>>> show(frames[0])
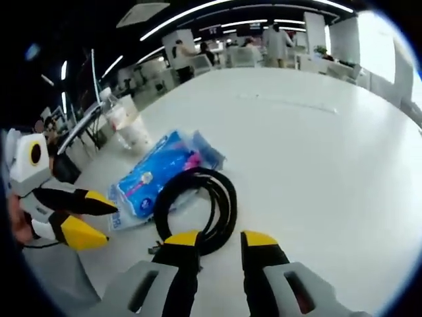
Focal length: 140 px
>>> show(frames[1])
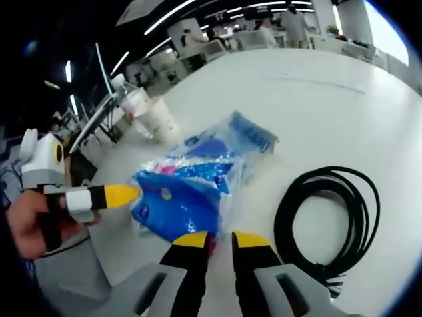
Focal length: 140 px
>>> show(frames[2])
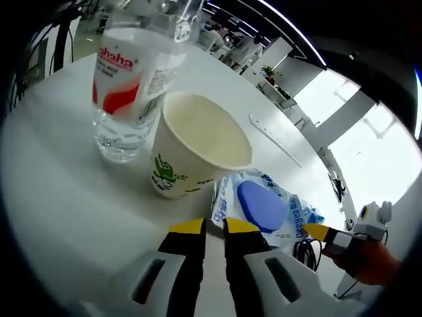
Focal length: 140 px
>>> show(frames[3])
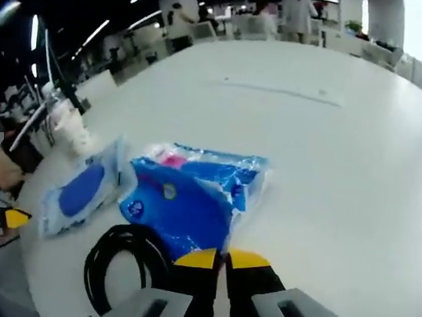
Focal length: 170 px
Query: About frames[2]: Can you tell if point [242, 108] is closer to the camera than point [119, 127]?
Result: no
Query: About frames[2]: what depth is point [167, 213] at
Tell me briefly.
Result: Roughly 11.9 cm.
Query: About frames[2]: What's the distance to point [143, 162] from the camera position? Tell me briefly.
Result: Roughly 13.2 cm.
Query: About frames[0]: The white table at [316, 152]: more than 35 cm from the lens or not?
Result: no
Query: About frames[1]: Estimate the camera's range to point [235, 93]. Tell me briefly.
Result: Estimated at 31.1 cm.
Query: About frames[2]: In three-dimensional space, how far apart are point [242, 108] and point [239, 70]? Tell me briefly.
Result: Close to 270.2 cm.
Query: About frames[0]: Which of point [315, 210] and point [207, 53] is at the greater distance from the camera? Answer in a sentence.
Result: The farther one is point [207, 53].
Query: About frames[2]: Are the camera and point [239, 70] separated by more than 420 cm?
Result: no
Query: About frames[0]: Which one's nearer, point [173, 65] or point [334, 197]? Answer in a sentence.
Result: I'd say point [334, 197].
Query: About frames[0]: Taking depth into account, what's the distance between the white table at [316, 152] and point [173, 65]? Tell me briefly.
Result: Around 340.2 cm, point to point.
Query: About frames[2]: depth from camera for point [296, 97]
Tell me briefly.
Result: Maybe 359.3 cm.
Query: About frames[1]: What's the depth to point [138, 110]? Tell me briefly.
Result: Looks like 26.1 cm.
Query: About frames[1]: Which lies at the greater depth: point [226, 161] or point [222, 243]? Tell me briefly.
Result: point [226, 161]
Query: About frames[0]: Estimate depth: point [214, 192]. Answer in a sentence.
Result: I'd estimate 16.6 cm.
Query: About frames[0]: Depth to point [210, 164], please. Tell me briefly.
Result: Roughly 19.5 cm from the viewpoint.
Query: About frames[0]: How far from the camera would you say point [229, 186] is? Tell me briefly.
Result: Roughly 15.2 cm from the viewpoint.
